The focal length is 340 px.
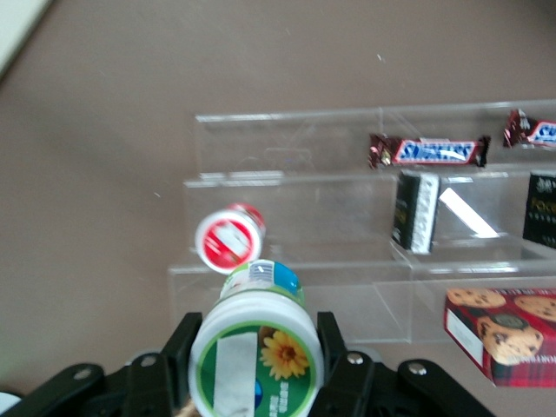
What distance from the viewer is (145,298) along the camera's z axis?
48.0cm

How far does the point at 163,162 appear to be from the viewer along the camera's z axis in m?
0.454

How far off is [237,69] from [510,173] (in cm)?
38.3

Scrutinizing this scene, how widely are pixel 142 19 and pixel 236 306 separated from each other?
1.453 feet

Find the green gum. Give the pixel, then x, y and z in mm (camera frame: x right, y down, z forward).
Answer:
[257, 351], at (-9, 54, 127)

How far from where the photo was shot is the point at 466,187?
1.431 feet

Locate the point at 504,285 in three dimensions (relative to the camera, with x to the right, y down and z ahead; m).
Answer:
(0.206, 0.071, 0.307)

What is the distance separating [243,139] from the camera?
447mm

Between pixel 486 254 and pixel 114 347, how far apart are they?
537mm

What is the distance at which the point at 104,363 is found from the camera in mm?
495

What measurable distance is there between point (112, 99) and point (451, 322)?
0.477 metres

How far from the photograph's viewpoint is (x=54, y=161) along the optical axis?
45.8cm

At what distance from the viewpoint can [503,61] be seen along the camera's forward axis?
425 mm

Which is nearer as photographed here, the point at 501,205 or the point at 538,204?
the point at 538,204

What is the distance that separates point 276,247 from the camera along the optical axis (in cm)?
45.5

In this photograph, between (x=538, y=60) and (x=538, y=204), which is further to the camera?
(x=538, y=60)

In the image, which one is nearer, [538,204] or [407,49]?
[538,204]

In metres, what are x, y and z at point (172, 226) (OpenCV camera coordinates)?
(-0.153, 0.024, 0.465)
